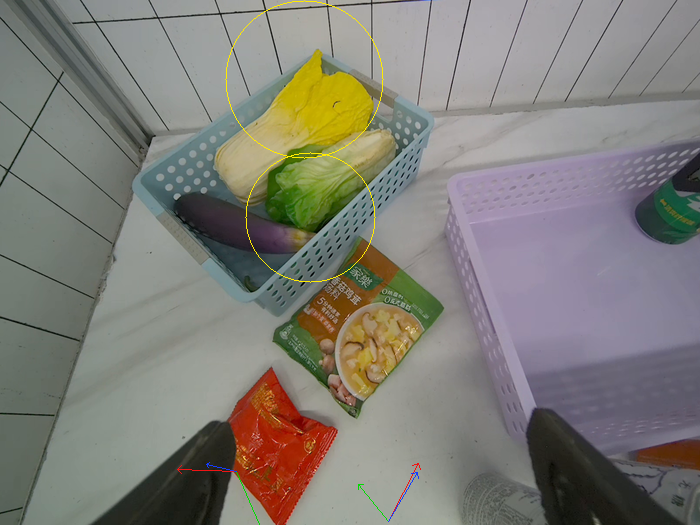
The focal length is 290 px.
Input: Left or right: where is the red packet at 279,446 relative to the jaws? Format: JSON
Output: {"answer": "left"}
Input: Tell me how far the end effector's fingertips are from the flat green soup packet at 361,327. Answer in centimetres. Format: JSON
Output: {"answer_cm": 22.5}
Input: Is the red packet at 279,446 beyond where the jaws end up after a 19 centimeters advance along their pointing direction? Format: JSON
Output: {"answer": false}
